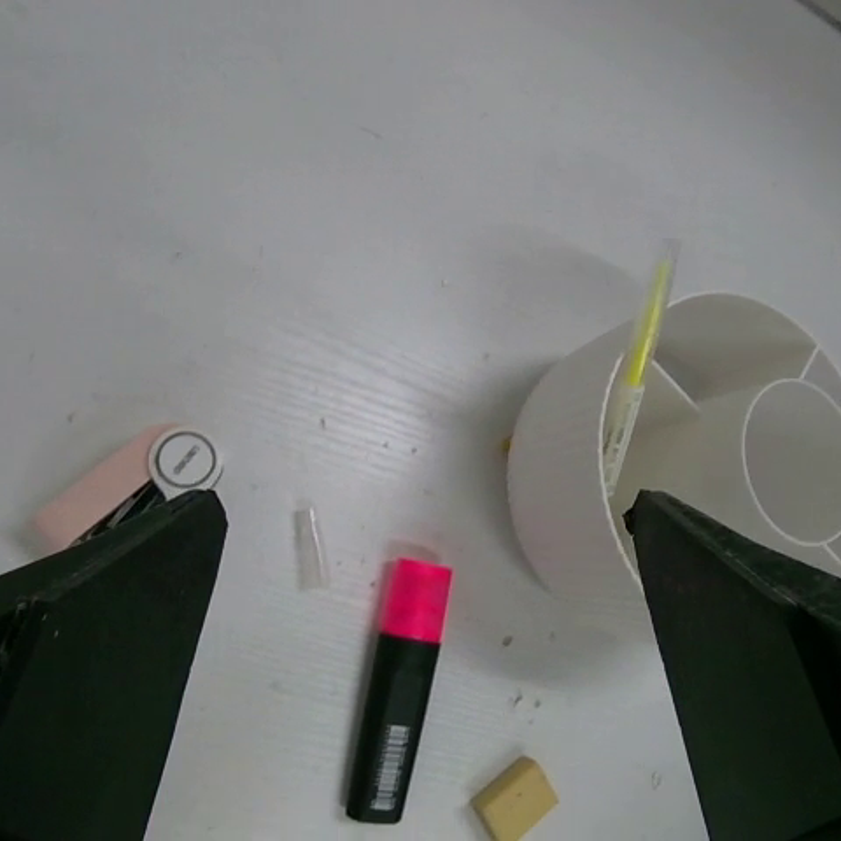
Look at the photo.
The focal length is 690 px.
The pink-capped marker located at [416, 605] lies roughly 14.9 centimeters from the fingertips.
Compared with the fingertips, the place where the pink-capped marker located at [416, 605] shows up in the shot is lower.
